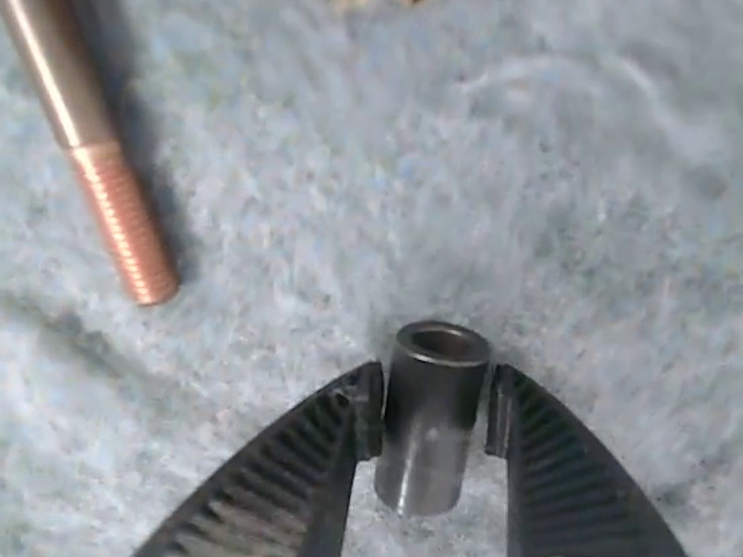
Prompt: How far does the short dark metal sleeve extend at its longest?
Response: 0.039 m

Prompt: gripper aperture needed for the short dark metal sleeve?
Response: 0.017 m

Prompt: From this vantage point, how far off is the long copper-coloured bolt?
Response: 0.102 m

